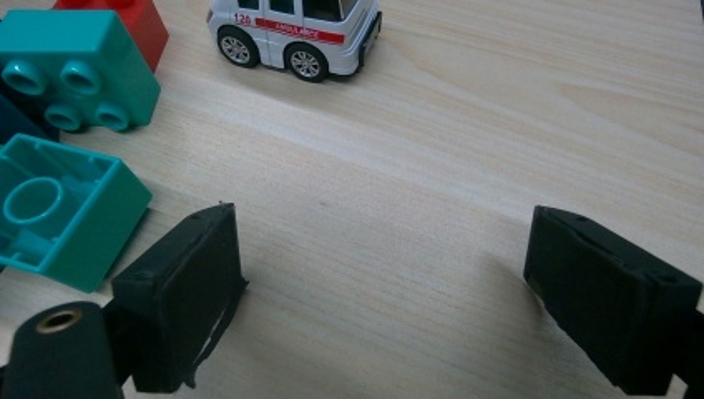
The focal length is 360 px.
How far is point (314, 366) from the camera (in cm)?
9.1
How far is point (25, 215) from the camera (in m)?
0.089
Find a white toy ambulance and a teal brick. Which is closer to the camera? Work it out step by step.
White toy ambulance: at (311, 37), depth ≈ 12.5 cm
Teal brick: at (73, 195), depth ≈ 9.2 cm
Comparison: 9.2 < 12.5
Answer: teal brick
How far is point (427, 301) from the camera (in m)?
0.100
